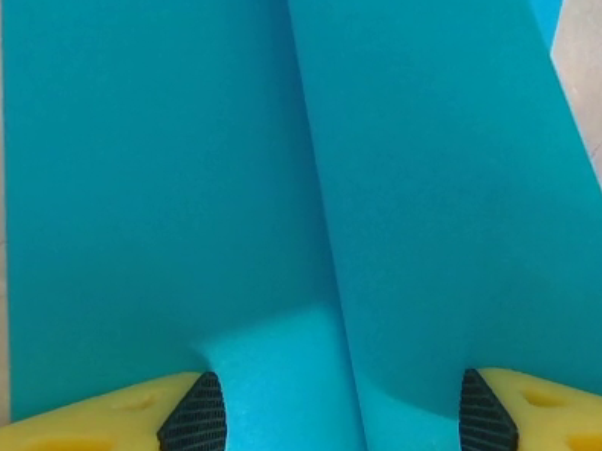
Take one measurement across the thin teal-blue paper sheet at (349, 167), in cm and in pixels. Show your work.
Actual span ≈ 7.8 cm
Endpoints: (8, 173), (587, 164)
Span in pixels = √((587 - 8)² + (173 - 164)²) = 579 px
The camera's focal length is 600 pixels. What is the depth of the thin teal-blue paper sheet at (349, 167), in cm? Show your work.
Distance from the camera = focal length × actual span / span in pixels = 600 × 7.8 / 579 = 8.1 cm
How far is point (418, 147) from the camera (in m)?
0.085
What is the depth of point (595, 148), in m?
0.145
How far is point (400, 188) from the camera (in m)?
0.087
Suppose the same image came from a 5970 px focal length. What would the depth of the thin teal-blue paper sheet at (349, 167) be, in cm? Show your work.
Distance from the camera = focal length × actual span / span in pixels = 5970 × 7.8 / 579 = 80.4 cm
